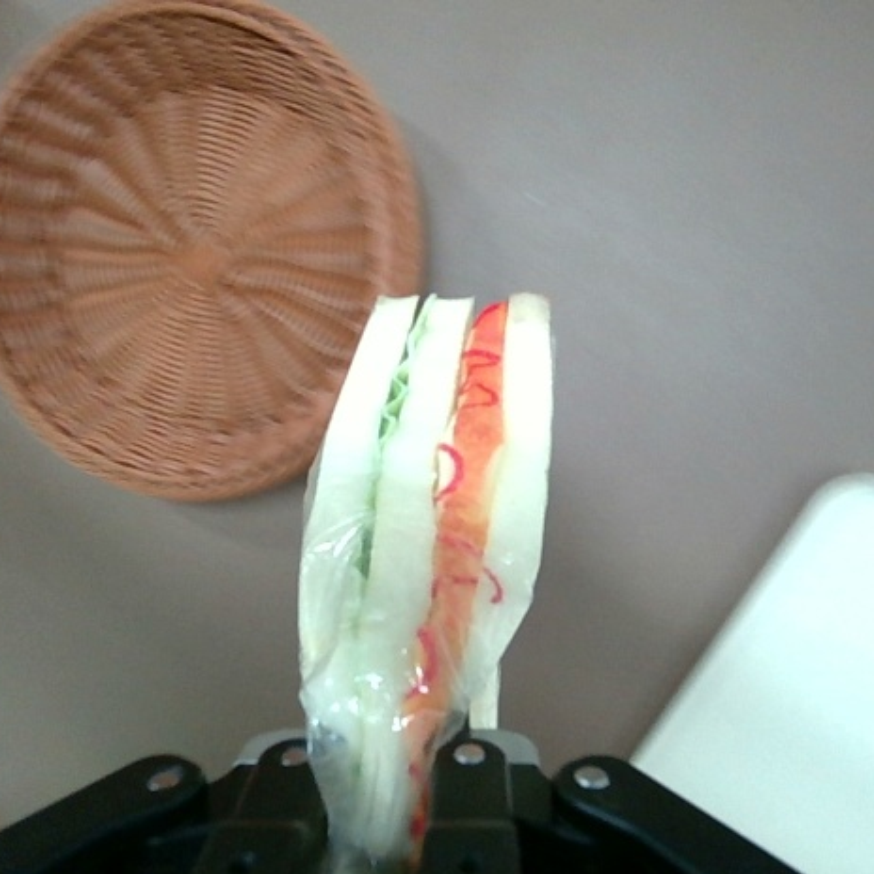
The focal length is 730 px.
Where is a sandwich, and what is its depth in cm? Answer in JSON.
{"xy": [426, 547], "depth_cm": 14.6}
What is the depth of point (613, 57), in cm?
43.3
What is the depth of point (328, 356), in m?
0.463
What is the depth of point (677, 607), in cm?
46.9
